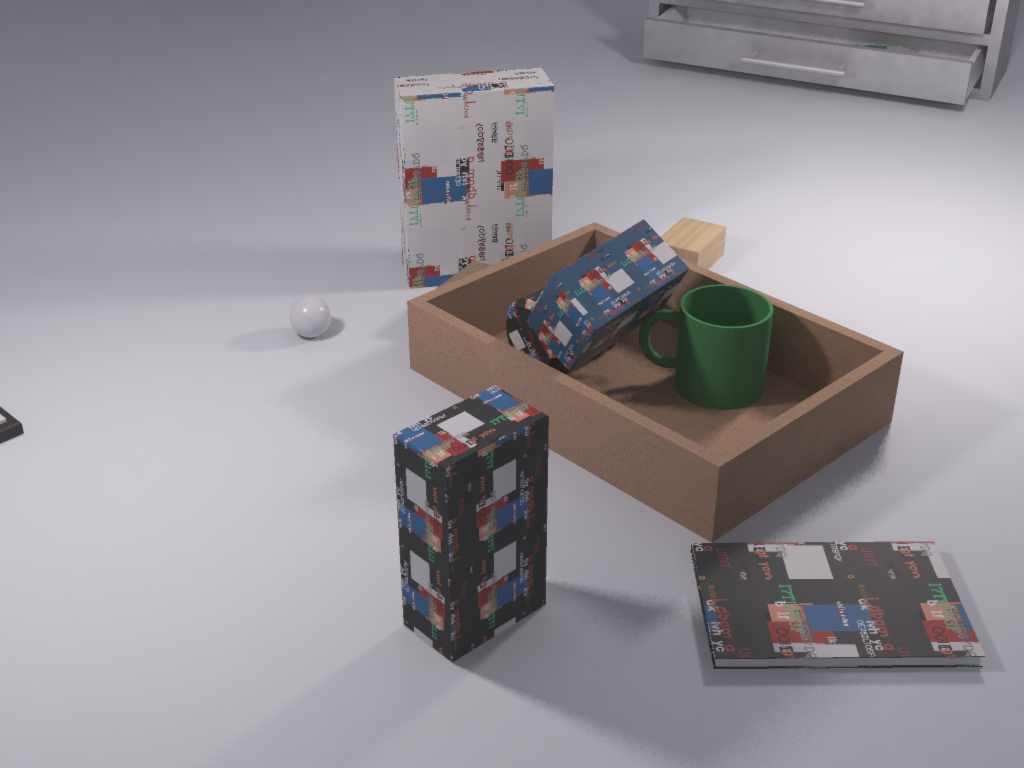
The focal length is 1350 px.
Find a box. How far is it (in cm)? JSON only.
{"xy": [473, 169], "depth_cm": 141.1}
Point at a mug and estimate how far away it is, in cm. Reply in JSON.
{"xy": [716, 351], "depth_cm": 122.4}
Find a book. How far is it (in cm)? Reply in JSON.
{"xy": [831, 606], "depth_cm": 100.8}
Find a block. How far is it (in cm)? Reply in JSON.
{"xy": [696, 241], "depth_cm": 148.7}
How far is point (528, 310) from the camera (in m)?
1.278
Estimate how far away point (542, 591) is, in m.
1.015
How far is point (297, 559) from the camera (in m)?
1.072
